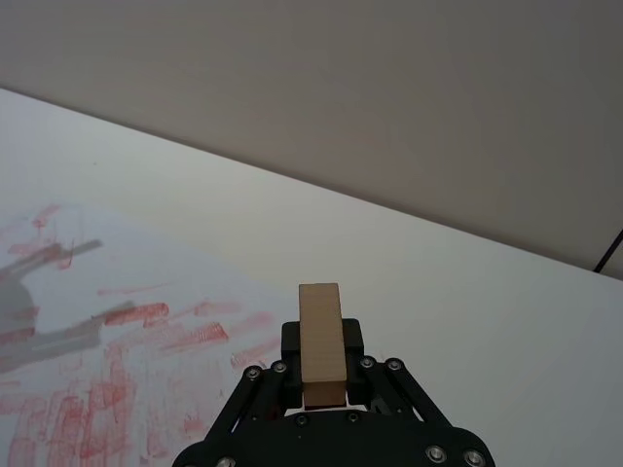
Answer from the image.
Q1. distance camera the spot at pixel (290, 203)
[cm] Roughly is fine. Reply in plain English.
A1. Along the camera's viewing axis, the spot at pixel (290, 203) is 40 cm out.

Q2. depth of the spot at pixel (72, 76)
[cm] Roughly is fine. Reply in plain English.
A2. From the viewpoint of this photo, the spot at pixel (72, 76) is 53 cm away.

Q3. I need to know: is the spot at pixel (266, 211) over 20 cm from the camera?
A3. Yes

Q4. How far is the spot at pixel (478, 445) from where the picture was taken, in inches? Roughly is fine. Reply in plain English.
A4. Relative to the camera, the spot at pixel (478, 445) sits at a depth of 4 in.

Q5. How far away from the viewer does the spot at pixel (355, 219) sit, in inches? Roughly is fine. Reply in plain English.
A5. Seen from the camera, the spot at pixel (355, 219) lies at a depth of 15 in.

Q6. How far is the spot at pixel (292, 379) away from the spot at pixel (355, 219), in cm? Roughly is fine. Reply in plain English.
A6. The spot at pixel (292, 379) and the spot at pixel (355, 219) sit about 25 cm from each other.

